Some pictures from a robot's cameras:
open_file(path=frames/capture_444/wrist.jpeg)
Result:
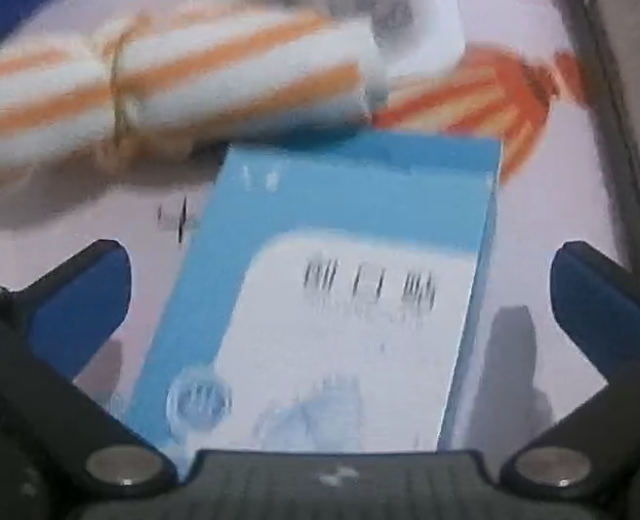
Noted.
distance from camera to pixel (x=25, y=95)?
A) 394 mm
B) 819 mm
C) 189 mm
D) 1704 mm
C) 189 mm

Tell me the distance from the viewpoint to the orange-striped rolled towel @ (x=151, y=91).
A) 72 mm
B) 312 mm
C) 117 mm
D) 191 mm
D) 191 mm

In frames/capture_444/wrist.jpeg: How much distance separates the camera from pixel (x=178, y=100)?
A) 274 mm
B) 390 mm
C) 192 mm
C) 192 mm

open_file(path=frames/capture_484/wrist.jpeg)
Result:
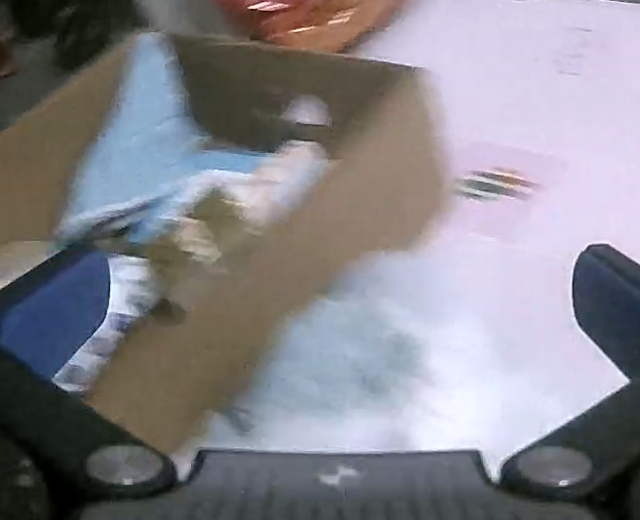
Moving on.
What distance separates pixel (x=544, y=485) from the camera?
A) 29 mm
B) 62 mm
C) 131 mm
B) 62 mm

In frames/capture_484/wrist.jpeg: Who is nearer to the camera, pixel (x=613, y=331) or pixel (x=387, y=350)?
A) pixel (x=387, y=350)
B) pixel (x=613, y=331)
B) pixel (x=613, y=331)

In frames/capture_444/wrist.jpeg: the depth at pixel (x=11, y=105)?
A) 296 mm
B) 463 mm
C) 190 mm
C) 190 mm

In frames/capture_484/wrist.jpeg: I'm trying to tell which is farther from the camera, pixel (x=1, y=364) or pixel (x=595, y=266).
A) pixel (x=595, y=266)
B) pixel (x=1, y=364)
A) pixel (x=595, y=266)

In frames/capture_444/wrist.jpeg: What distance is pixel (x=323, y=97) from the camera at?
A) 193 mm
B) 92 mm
A) 193 mm

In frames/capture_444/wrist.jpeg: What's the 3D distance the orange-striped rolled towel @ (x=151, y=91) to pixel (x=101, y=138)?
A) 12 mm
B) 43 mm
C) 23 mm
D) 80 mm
C) 23 mm

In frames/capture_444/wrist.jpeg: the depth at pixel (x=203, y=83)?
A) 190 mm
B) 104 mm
A) 190 mm

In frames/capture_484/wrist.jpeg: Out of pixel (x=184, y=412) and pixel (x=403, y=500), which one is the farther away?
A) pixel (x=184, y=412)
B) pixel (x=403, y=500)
A) pixel (x=184, y=412)

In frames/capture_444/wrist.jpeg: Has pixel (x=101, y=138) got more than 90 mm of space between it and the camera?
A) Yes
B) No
A) Yes

